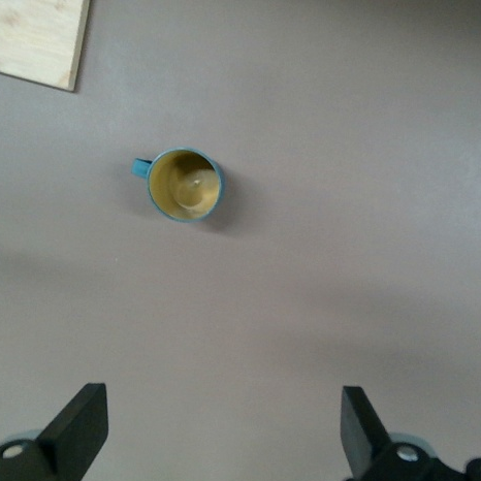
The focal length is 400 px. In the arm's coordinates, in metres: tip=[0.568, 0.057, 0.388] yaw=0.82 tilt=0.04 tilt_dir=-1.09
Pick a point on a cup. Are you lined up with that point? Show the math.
Cup: pixel (184, 180)
Going straight down, the gripper lands at: (247, 248)
Error right in the picture: about -0.083 m
Error up in the picture: about 0.095 m
Picture right, in the arm's axes = (cos(yaw), sin(yaw)) = (cos(0.82), sin(0.82)) = (0.682, 0.731)
Picture up, in the arm's axes = (-sin(yaw), cos(yaw)) = (-0.731, 0.682)
Move = error right * picture right + error up * picture up = -0.083 * (0.682, 0.731) + 0.095 * (-0.731, 0.682) = (-0.126, 0.004) m
New position = tip + move = (0.568, 0.057) + (-0.126, 0.004) = (0.442, 0.061) m
Length of the move = sqrt((-0.126)^2 + 0.004^2) = 0.126 m
Lined up (within 0.02 m)? 0.126 >= 0.02, so no
